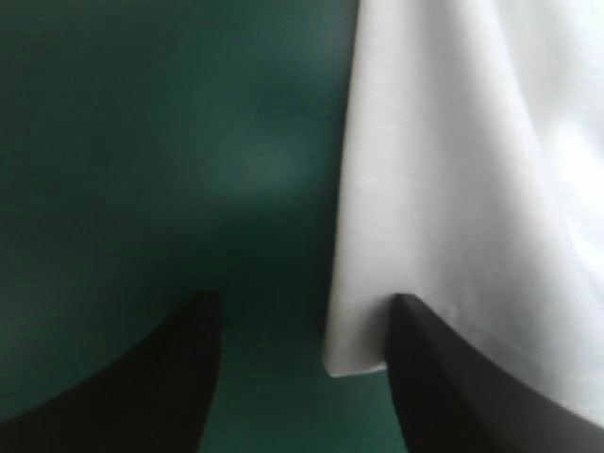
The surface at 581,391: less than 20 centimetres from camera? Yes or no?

Yes.

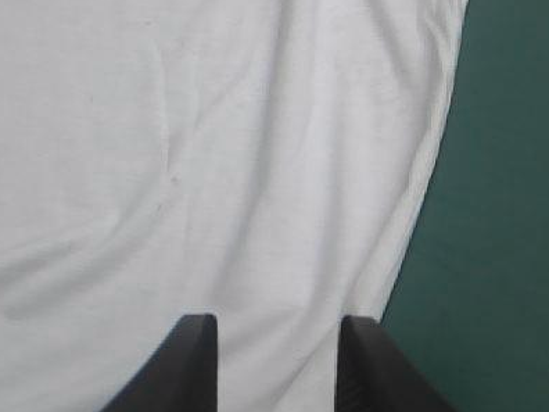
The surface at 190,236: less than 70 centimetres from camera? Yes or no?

Yes.

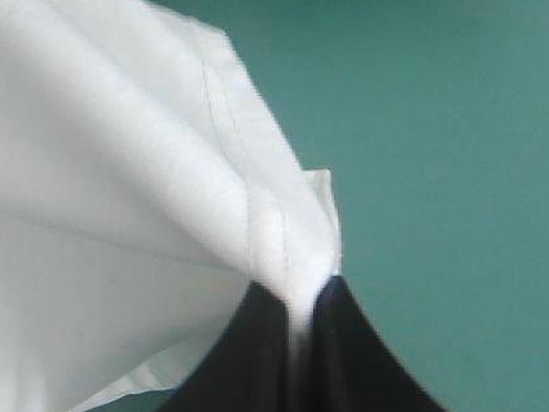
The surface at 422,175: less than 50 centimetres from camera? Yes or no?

Yes.

